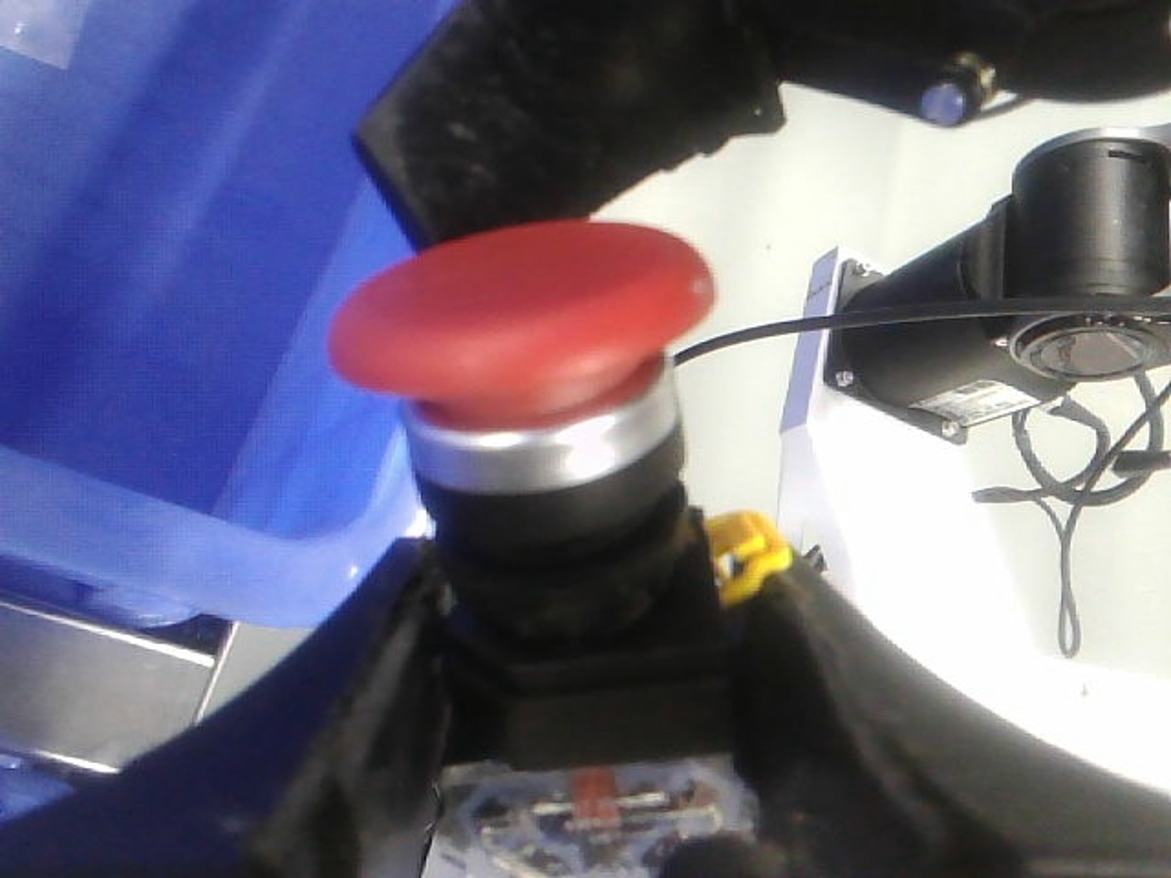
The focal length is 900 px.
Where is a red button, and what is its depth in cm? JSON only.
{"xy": [509, 328], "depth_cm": 8.3}
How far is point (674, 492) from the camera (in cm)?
10.2
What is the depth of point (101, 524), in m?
0.147
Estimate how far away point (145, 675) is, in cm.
27.0
